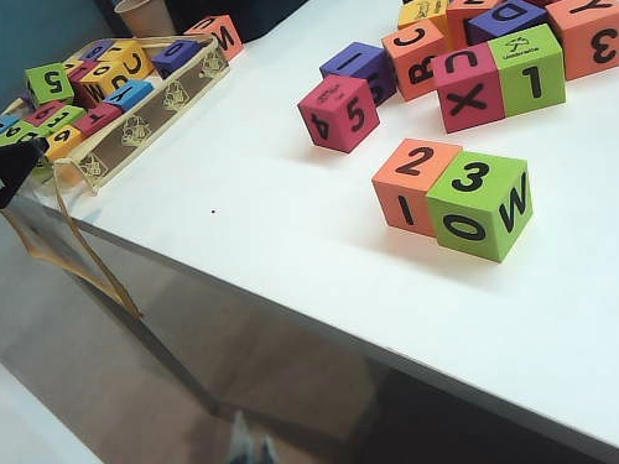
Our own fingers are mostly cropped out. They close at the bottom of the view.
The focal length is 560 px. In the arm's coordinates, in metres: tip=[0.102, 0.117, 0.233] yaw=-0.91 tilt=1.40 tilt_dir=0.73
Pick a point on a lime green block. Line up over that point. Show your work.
Lime green block: pixel (479, 199)
Going straight down, the gripper lands: below the picture
Offset right in the picture ≈ 0.059 m
Offset up in the picture ≈ 0.243 m
Picture right, in the arm's axes = (cos(yaw), sin(yaw)) = (cos(-0.91), sin(-0.91)) = (0.614, -0.790)
Picture up, in the arm's axes = (-sin(yaw), cos(yaw)) = (0.790, 0.614)
Move = offset right × picture right + offset up × picture up = 0.059 × (0.614, -0.790) + 0.243 × (0.790, 0.614) = (0.228, 0.103) m
New position = tip + move = (0.102, 0.117) + (0.228, 0.103) = (0.330, 0.220) m
Length of the move = √(0.228² + 0.103²) = 0.250 m
Lined up already (within 0.02 m)? 0.250 ≥ 0.02, so no
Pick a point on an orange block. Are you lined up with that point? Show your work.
Orange block: pixel (416, 165)
Going straight down, the gripper lands: below the picture
Offset right in the picture ≈ 0.024 m
Offset up in the picture ≈ 0.295 m
Picture right, in the arm's axes = (cos(yaw), sin(yaw)) = (cos(-0.91), sin(-0.91)) = (0.614, -0.790)
Picture up, in the arm's axes = (-sin(yaw), cos(yaw)) = (0.790, 0.614)
Move = offset right × picture right + offset up × picture up = 0.024 × (0.614, -0.790) + 0.295 × (0.790, 0.614) = (0.248, 0.162) m
New position = tip + move = (0.102, 0.117) + (0.248, 0.162) = (0.350, 0.279) m
Length of the move = √(0.248² + 0.162²) = 0.296 m
Lined up (within 0.02 m)? 0.296 ≥ 0.02, so no
